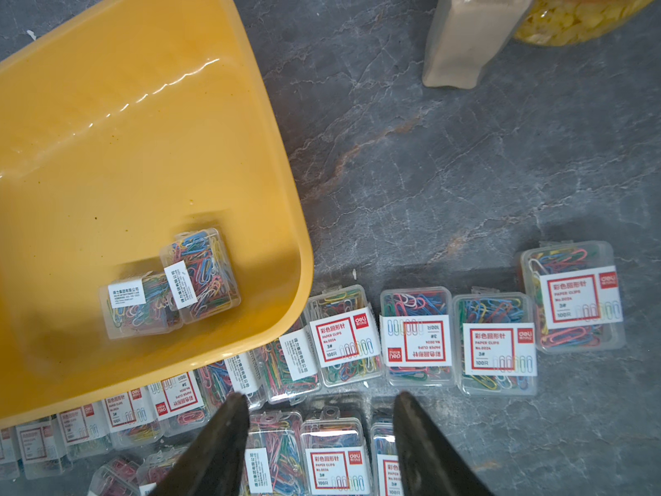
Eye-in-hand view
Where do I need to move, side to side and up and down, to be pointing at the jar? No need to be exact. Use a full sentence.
For the TCP to aim directly at the jar, the required in-plane correction is 0.16 metres to the right and 0.13 metres up.
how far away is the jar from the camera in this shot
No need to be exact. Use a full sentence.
The jar has a depth from the camera of 0.18 metres.
